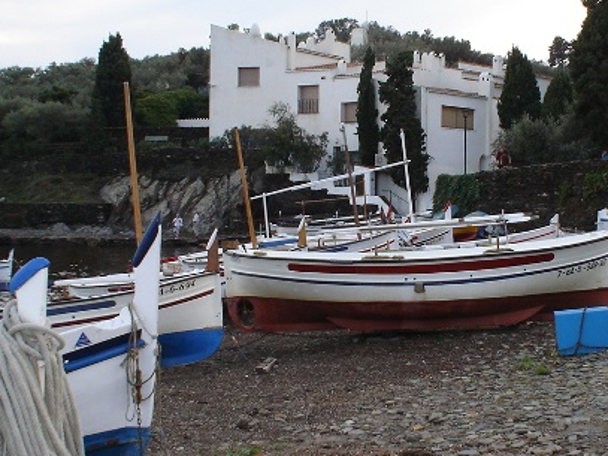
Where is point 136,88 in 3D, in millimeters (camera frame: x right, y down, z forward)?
(-11782, -9839, 66671)

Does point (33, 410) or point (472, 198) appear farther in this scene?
point (472, 198)

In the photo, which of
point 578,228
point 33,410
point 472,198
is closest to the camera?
point 33,410

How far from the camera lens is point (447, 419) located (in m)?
9.40

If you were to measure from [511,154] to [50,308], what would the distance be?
2880cm

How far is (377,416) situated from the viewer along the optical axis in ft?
32.7

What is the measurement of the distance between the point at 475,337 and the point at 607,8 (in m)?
22.0

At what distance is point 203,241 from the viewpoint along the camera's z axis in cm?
4491

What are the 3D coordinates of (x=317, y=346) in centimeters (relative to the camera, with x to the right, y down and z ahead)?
(24, 203, 1591)

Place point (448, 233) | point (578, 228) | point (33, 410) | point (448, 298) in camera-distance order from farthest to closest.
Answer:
point (578, 228)
point (448, 233)
point (448, 298)
point (33, 410)

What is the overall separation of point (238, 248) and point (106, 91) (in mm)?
44225

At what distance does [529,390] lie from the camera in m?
10.4

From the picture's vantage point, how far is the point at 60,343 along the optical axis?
5.33 meters

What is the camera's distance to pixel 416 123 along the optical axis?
141 feet

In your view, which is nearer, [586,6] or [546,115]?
[586,6]

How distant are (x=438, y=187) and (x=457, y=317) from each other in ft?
78.8

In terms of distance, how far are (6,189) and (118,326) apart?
55025 millimetres

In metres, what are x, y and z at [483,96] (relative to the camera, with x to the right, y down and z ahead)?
(9.19, -6.75, 46.75)

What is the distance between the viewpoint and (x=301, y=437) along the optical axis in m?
9.38

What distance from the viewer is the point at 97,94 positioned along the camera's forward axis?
5881 centimetres

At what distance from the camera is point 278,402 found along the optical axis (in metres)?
11.4

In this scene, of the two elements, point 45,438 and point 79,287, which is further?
point 79,287

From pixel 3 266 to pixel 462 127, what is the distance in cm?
2273
